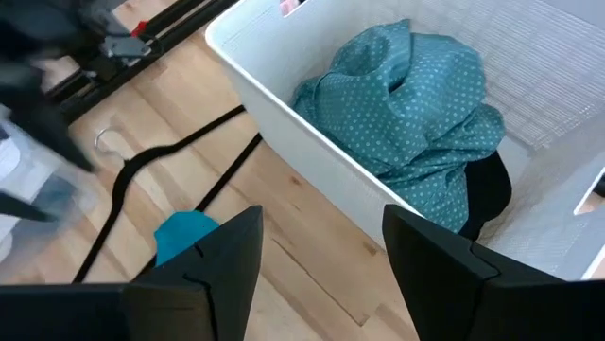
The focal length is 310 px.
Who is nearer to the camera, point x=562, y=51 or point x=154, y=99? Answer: Point x=562, y=51 sits closer.
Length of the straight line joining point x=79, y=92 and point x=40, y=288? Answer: Straight line: 651 mm.
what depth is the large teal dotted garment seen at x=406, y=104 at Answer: Roughly 272 mm.
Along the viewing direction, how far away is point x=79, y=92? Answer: 547 mm.
